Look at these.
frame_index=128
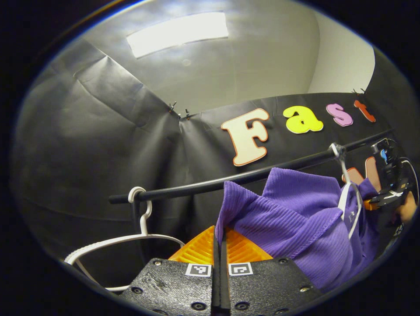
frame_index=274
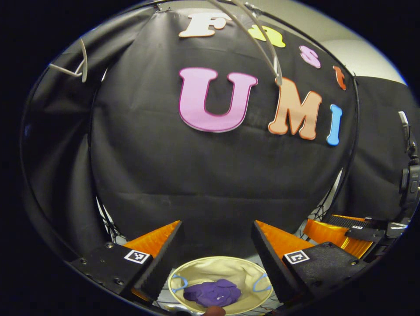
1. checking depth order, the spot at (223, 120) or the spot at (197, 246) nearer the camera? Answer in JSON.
{"result": "spot at (223, 120)"}
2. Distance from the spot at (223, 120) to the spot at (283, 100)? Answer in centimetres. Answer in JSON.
{"result_cm": 26.8}
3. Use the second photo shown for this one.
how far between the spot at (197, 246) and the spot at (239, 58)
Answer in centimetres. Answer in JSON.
{"result_cm": 104.2}
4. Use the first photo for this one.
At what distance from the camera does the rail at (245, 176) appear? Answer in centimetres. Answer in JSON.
{"result_cm": 17.1}
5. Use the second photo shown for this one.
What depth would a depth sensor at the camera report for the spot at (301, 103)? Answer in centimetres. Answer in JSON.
{"result_cm": 47.6}
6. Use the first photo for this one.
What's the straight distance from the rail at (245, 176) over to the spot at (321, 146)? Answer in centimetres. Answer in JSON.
{"result_cm": 58.4}
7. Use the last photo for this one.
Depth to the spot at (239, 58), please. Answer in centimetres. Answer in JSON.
{"result_cm": 41.2}
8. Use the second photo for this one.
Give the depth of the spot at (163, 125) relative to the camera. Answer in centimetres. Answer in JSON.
{"result_cm": 45.1}
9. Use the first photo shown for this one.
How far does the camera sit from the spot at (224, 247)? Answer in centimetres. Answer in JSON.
{"result_cm": 9.1}
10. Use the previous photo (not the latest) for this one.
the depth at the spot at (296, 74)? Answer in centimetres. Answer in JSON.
{"result_cm": 129.6}
